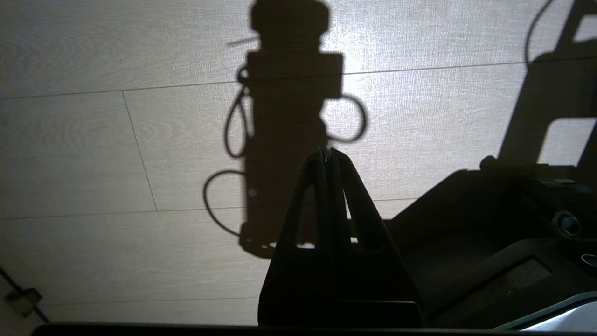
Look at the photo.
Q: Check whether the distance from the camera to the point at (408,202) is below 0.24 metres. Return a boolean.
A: False
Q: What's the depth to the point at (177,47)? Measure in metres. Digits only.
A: 0.403
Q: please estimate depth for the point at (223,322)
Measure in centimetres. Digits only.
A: 60.8
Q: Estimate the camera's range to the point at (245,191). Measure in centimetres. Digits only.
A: 48.4
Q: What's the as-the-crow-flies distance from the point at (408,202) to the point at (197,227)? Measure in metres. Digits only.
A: 0.349
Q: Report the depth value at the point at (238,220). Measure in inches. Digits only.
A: 19.9
